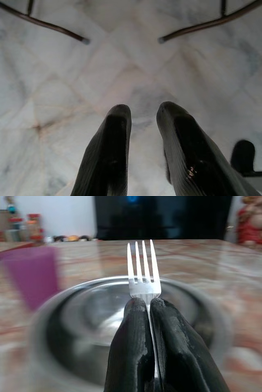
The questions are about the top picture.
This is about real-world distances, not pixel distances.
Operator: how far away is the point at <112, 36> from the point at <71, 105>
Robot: 37.4 centimetres
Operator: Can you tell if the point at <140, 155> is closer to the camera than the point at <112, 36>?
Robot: yes
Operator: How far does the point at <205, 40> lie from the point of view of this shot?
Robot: 78.0 centimetres
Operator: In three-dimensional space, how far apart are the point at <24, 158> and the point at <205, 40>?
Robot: 97.0 centimetres
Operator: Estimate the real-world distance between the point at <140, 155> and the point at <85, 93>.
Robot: 34.1 centimetres
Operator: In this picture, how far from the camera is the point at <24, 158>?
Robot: 70.4 centimetres
